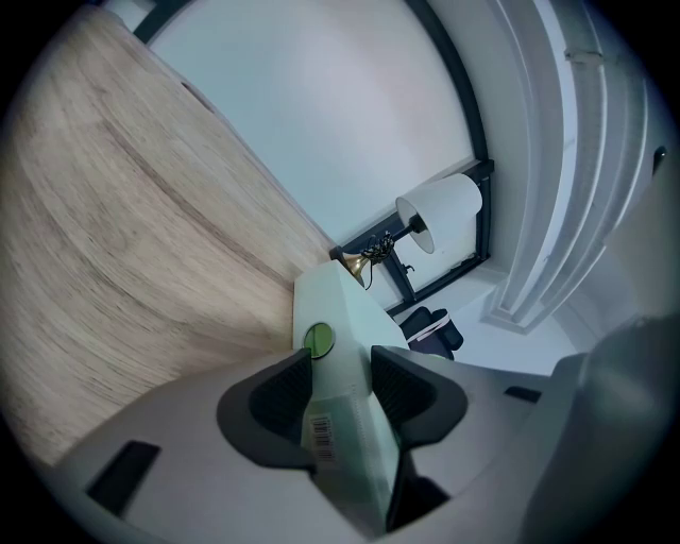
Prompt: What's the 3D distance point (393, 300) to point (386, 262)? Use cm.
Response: ~52.9 cm

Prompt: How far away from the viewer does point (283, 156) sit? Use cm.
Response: ~59.4 cm

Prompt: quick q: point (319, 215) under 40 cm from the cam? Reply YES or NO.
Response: NO

